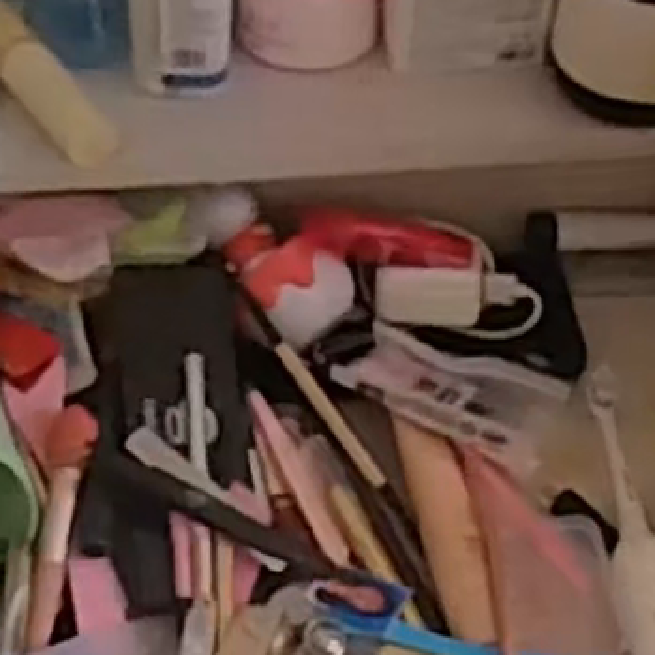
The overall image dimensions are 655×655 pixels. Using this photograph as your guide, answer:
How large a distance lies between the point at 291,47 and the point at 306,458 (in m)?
0.18

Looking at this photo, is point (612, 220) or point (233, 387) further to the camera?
point (612, 220)

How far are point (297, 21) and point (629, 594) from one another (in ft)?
0.91

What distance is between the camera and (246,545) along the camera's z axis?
535mm

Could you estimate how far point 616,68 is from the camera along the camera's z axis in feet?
1.97

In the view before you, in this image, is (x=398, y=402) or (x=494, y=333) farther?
(x=494, y=333)

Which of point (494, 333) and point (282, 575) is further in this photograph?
point (494, 333)

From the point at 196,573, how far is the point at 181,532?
1.8 centimetres

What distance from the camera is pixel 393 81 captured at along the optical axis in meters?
0.62

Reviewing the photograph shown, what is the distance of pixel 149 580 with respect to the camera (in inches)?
20.66

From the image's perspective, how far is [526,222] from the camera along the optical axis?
671 millimetres

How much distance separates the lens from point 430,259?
60.8 centimetres

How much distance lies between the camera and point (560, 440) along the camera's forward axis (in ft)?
1.99

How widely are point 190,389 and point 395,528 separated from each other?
0.10m

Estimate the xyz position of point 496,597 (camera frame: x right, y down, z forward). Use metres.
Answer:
(0.066, 0.105, 0.526)

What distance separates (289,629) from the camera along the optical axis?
1.674 ft

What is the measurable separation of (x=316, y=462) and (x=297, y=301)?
7.2cm

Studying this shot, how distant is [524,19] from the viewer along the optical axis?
24.03 inches

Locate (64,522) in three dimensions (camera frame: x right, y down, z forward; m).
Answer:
(-0.102, 0.076, 0.531)

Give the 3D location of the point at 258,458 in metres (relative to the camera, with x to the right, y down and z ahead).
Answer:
(-0.029, 0.056, 0.581)

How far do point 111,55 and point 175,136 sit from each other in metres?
0.05
